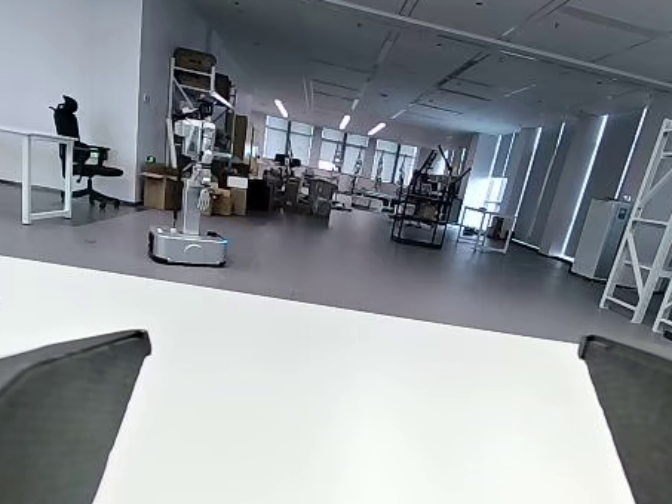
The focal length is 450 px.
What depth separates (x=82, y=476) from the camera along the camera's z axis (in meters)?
0.074

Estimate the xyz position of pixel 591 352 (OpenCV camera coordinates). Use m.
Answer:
(0.052, 0.020, 0.087)

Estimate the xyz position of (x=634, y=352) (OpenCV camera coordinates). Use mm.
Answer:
(52, 17, 74)

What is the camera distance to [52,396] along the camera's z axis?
0.067 m

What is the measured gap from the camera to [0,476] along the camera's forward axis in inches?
2.21

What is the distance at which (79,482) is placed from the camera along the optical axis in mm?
73

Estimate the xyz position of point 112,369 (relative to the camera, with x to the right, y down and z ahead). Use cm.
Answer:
(-4.2, 2.2, 8.6)

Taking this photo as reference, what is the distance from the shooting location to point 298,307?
19.11 inches

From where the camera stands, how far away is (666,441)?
0.062 meters

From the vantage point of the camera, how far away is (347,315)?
1.598ft

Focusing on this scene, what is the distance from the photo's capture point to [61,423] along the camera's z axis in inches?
2.72

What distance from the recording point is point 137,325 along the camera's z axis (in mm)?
362
